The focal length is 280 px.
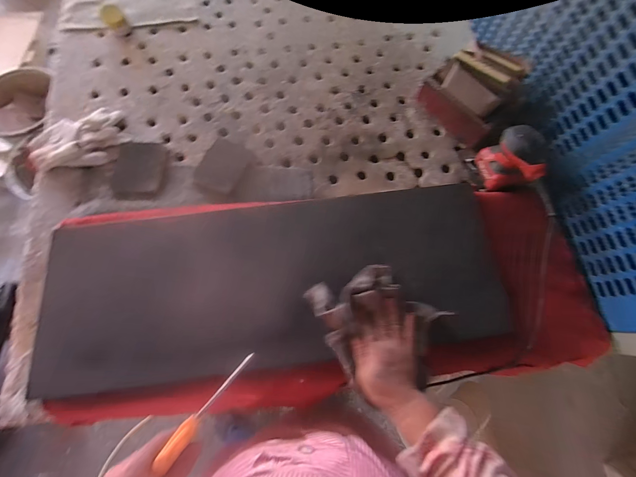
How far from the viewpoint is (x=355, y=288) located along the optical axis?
47.2 cm

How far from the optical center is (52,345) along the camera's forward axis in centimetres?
47.9

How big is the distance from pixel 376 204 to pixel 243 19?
2.089 feet

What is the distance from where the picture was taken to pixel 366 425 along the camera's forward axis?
0.652m

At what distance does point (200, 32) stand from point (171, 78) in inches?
6.59

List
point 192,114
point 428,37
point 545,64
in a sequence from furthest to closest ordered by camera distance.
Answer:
1. point 428,37
2. point 192,114
3. point 545,64

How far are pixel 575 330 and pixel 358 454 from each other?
0.442 m

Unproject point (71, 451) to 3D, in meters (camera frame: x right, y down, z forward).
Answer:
(-1.003, 0.865, 1.128)

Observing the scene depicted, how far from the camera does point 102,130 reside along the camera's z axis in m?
0.643

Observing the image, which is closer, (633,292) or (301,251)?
(633,292)

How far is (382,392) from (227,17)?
981 mm

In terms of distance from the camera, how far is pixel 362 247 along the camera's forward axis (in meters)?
0.715

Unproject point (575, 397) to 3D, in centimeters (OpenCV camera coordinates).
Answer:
(105.9, 65.7, 114.2)

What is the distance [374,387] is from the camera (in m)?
0.424

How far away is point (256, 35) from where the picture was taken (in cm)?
75.5

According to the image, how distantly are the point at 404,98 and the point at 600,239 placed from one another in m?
0.508

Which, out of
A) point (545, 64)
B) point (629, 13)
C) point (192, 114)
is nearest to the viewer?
point (629, 13)

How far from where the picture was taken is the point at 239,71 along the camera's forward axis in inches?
28.40

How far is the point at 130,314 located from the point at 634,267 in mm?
935

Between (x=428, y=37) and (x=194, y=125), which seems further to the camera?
(x=428, y=37)

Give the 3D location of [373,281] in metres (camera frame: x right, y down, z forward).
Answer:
(0.095, 0.074, 0.477)

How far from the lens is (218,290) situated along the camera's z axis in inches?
27.94

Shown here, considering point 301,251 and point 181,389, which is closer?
point 181,389
